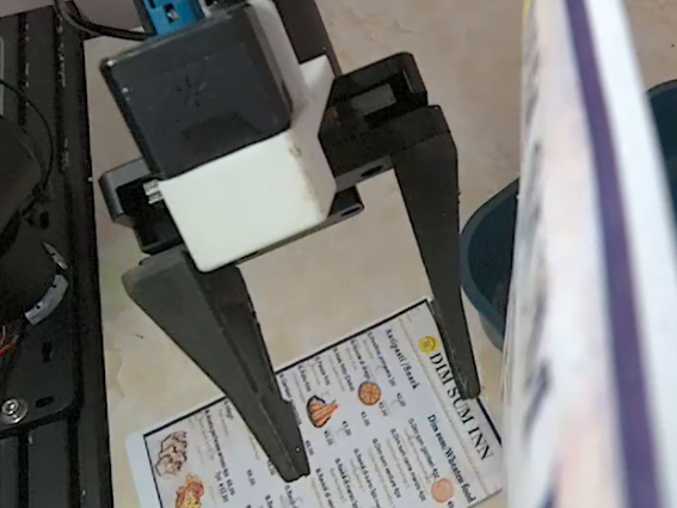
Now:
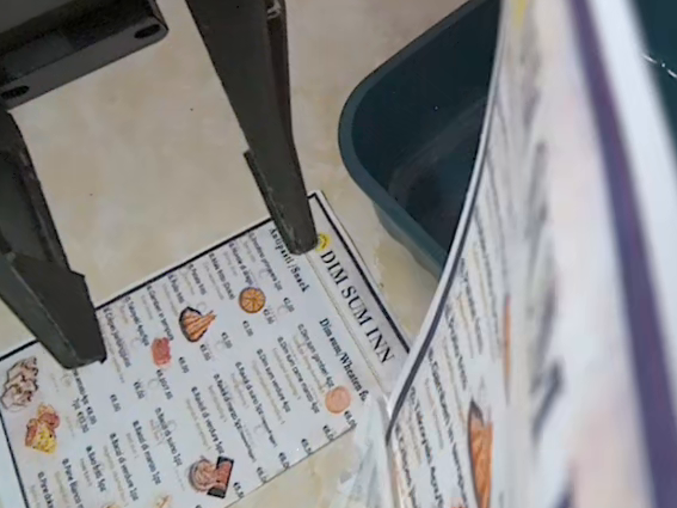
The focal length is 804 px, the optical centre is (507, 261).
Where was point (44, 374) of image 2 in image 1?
[192, 447]
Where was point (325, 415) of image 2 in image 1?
[430, 503]
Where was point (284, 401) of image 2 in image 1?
[395, 487]
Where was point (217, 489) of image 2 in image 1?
out of view
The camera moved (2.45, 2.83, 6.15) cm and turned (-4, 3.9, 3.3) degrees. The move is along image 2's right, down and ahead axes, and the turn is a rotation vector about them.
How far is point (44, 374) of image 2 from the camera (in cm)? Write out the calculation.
In image 1: (192, 447)
Lens distortion: small, but non-square pixels can throw off triangulation
Depth by eye ≈ 43.3 cm
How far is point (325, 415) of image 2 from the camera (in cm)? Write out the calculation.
In image 1: (430, 503)
Lens distortion: small, but non-square pixels can throw off triangulation
Depth by eye ≈ 42.3 cm
